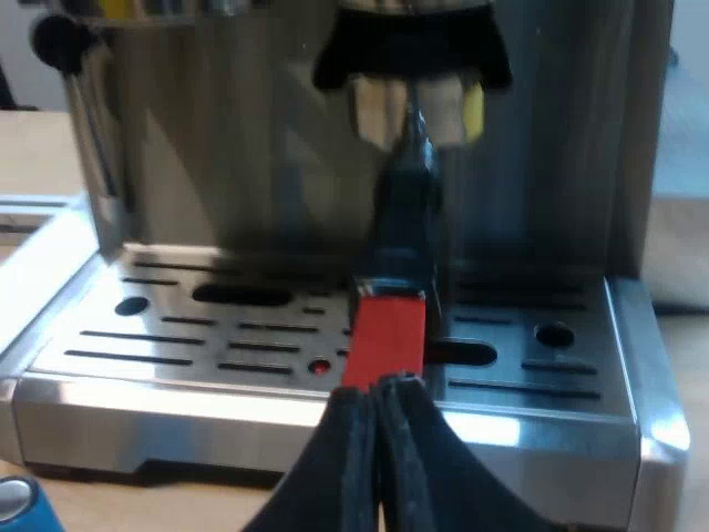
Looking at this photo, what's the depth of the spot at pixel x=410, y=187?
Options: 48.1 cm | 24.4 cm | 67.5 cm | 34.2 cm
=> 24.4 cm
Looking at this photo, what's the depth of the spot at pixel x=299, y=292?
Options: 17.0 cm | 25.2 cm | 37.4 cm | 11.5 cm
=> 37.4 cm
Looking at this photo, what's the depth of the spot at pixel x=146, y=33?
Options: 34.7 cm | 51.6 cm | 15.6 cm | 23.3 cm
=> 34.7 cm
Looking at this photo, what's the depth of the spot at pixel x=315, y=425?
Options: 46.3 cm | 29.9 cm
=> 29.9 cm
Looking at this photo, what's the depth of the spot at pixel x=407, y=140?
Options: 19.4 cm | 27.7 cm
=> 27.7 cm
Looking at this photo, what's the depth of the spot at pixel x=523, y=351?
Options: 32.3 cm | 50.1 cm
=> 32.3 cm
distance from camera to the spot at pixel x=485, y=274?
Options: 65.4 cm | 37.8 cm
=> 37.8 cm
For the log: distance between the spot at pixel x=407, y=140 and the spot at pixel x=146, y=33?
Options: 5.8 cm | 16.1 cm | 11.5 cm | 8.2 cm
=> 16.1 cm
